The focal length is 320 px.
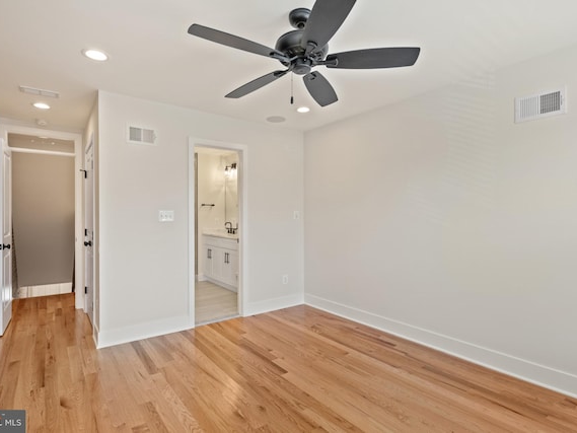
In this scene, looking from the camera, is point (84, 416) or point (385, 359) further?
point (385, 359)

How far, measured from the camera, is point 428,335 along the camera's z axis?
128 inches

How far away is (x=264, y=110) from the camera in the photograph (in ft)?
12.1

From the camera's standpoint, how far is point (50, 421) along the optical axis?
198cm

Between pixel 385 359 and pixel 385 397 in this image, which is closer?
pixel 385 397

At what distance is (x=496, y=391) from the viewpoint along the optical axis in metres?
2.43

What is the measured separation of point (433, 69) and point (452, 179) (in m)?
1.00

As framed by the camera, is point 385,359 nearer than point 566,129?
No

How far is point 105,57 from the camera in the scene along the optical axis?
7.96ft

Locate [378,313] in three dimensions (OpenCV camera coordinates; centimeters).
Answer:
(103, 111, 372)

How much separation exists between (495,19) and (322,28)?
1.29 metres

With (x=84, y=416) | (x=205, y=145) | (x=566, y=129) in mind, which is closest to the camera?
(x=84, y=416)

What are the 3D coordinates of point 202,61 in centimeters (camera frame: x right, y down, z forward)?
(-68, -122, 251)

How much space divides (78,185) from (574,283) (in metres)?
5.48

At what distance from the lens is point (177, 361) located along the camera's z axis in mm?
2834

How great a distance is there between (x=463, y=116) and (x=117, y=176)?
11.1 feet

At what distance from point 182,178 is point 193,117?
741mm

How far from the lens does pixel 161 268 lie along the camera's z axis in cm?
350

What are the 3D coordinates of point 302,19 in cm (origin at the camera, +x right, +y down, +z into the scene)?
(8, -116, 191)

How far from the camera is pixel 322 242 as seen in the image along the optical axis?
4.44m

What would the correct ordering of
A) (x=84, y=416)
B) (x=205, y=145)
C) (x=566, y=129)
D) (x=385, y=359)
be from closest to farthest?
(x=84, y=416) < (x=566, y=129) < (x=385, y=359) < (x=205, y=145)

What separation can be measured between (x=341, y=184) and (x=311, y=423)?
110 inches

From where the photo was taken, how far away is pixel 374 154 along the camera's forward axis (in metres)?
3.77
